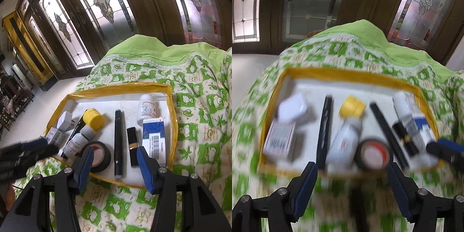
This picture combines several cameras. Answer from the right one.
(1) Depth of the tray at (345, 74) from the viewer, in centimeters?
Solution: In camera coordinates, the tray at (345, 74) has a depth of 25.5 centimeters.
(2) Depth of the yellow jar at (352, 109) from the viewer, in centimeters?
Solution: In camera coordinates, the yellow jar at (352, 109) has a depth of 21.4 centimeters.
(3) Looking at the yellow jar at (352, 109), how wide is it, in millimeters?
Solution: The physical width of the yellow jar at (352, 109) comes out to 36 millimeters.
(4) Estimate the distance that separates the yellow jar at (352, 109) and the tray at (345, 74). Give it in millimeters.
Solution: Between the yellow jar at (352, 109) and the tray at (345, 74), the distance is 87 millimeters.
